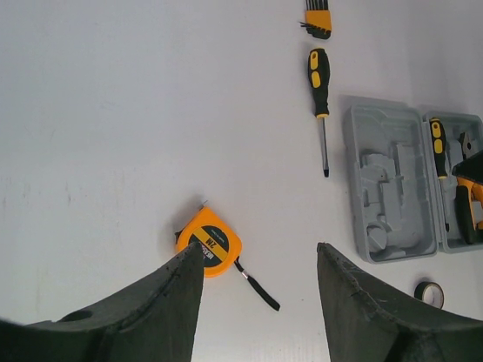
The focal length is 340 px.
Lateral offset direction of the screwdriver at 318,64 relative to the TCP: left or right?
Right, I think.

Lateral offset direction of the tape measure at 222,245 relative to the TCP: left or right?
Left, I think.

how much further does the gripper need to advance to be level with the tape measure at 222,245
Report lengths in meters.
About 0.106 m, forward only.

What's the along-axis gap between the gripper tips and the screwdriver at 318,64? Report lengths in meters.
It's 0.313 m.

